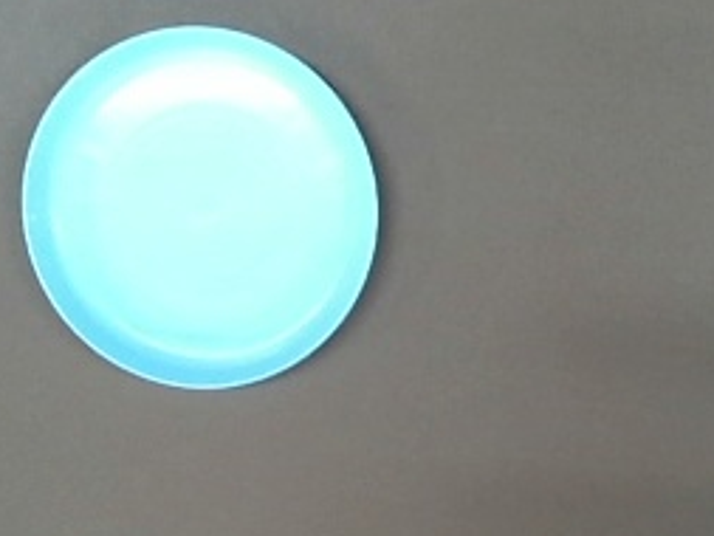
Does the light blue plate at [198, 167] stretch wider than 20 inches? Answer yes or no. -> no
